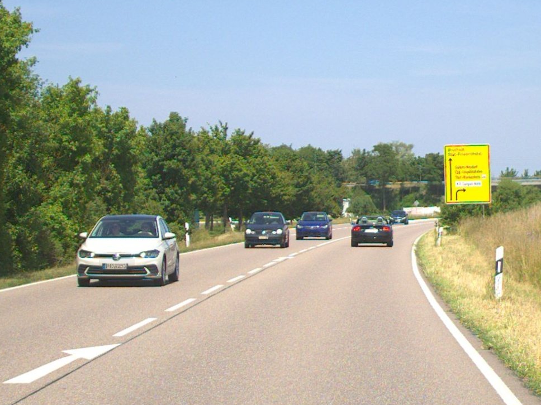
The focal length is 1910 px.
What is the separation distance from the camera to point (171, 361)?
1917 cm

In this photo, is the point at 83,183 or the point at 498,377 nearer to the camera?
the point at 498,377

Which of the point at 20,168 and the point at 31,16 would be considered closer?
the point at 31,16

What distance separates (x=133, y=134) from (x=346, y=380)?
172 feet

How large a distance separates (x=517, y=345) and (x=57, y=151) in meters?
33.8

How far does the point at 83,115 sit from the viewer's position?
59.5 meters

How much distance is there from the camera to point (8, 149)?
1787 inches

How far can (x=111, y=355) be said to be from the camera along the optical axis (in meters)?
19.9

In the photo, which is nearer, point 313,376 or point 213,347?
point 313,376

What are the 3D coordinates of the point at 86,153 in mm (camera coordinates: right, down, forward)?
(-5768, -1543, 60478)

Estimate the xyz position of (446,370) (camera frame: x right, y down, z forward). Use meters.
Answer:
(1.68, 1.60, 18.22)

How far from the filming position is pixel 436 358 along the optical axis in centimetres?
1948

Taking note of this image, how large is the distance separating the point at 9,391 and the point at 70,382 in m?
0.93

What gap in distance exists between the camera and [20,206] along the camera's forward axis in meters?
49.1

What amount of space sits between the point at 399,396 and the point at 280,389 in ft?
3.66

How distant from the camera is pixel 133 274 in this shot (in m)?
39.0

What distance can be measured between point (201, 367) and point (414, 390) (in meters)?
2.90

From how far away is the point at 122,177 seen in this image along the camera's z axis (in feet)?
226

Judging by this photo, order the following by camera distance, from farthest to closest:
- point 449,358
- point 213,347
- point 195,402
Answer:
point 213,347, point 449,358, point 195,402

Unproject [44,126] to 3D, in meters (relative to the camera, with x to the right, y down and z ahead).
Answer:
(-6.14, -2.05, 52.68)

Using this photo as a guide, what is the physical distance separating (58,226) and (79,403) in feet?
135

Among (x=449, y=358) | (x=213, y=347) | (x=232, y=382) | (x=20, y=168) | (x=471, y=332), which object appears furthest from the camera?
(x=20, y=168)

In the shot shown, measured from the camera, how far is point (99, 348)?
20719 millimetres
